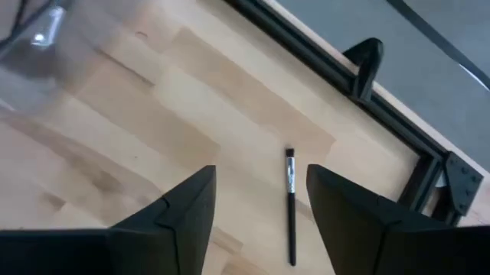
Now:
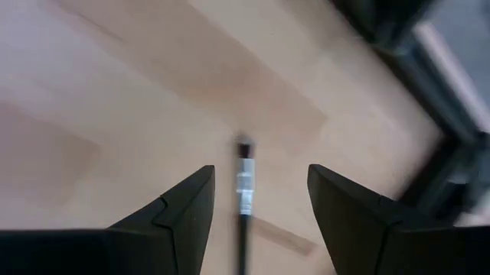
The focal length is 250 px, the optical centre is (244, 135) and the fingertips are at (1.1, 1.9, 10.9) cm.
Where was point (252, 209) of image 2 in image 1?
[295, 191]
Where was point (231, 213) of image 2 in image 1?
[284, 192]
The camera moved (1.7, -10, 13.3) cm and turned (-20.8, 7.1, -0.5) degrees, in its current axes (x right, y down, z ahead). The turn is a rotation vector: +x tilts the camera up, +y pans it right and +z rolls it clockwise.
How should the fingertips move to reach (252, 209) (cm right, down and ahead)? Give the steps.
In image 1: (295, 191)
Lens distortion: small
Corrected for the turn = (295, 191) rotated by (20.8, -7.1, 0.5) degrees = (262, 99)
Disparity in y = 99 - 209 = -110 px
Pixels from centre = 99 - 135 = -36 px
Depth = (focal length · move down - pixels from centre · move ahead) / disparity = (250 · (-10) - (-36) · 13.3) / (-110) = (-2500 - (-478.8)) / (-110) = -2021.2 / (-110) = 18.4 cm
Right of the camera = (x - centre x) · depth / focal length = (252 - 244) · 18.4 / 250 = 0.6 cm
Down from the camera = (y - centre y) · depth / focal length = (209 - 135) · 18.4 / 250 = 5.4 cm
Offset = (right, down, depth) - fingertips = (0.6, 5.4, 18.4) - (1.1, 1.9, 10.9) = (-0.5, 3.5, 7.5) cm
Would closing now pinch that exact spot? no
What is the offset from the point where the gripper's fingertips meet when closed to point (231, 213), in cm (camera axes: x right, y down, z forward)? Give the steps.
In image 1: (284, 192)
Lens distortion: small
Corrected for the turn = (284, 192) rotated by (20.8, -7.1, 0.5) degrees = (252, 100)
Disparity in y = 100 - 213 = -113 px
Pixels from centre = 100 - 135 = -35 px
Depth = (focal length · move down - pixels from centre · move ahead) / disparity = (250 · (-10) - (-35) · 13.3) / (-113) = (-2500 - (-465.5)) / (-113) = -2034.5 / (-113) = 18.0 cm
Right of the camera = (x - centre x) · depth / focal length = (231 - 244) · 18.0 / 250 = -0.9 cm
Down from the camera = (y - centre y) · depth / focal length = (213 - 135) · 18.0 / 250 = 5.6 cm
Offset = (right, down, depth) - fingertips = (-0.9, 5.6, 18.0) - (1.1, 1.9, 10.9) = (-2.0, 3.7, 7.1) cm
Would closing now pinch that exact spot? no
